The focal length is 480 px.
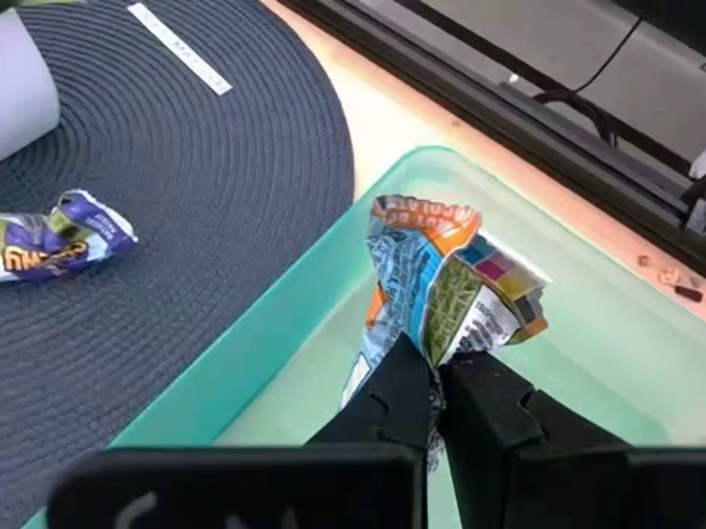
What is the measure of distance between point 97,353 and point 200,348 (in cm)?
4.4

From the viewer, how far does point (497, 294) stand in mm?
93

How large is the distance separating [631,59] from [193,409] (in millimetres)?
1947

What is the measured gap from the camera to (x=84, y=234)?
221mm

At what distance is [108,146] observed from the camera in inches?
10.49

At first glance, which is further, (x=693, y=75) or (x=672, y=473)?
(x=693, y=75)

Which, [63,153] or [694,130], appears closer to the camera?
[63,153]

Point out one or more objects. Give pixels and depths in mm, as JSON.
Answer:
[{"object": "granola bar", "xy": [449, 287], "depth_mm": 94}, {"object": "wrapper", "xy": [425, 346], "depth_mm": 91}]

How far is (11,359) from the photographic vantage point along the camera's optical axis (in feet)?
0.700

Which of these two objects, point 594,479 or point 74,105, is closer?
point 594,479

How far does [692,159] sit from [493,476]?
5.783 feet

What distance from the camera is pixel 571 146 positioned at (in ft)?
0.900

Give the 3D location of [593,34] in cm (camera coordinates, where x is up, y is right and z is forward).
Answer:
(83.0, 86.7, 165.6)

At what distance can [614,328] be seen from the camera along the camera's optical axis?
20.5 centimetres

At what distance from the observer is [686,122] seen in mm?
1503

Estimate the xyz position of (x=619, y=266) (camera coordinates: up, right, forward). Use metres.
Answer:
(-0.001, 0.106, 0.181)

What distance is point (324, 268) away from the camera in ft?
0.635

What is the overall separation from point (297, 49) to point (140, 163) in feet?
0.414
